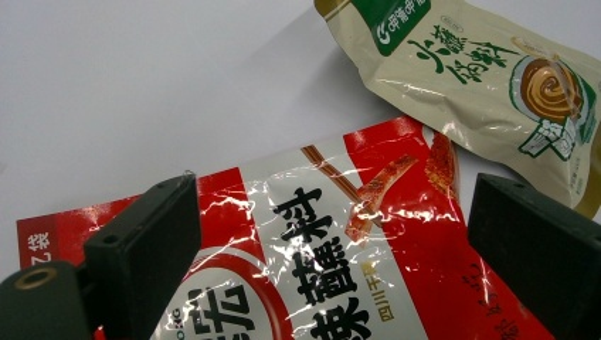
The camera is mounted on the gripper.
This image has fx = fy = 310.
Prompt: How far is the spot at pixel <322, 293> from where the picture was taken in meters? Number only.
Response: 0.141

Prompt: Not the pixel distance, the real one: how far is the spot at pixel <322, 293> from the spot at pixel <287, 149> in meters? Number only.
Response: 0.080

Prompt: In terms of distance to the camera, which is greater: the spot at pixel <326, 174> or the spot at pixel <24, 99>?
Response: spot at pixel <24, 99>

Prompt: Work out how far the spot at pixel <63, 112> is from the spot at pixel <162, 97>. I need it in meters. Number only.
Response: 0.060

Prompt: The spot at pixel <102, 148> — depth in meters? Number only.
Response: 0.178

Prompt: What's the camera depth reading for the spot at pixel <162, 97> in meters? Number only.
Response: 0.191

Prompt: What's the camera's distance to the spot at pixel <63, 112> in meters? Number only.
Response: 0.186

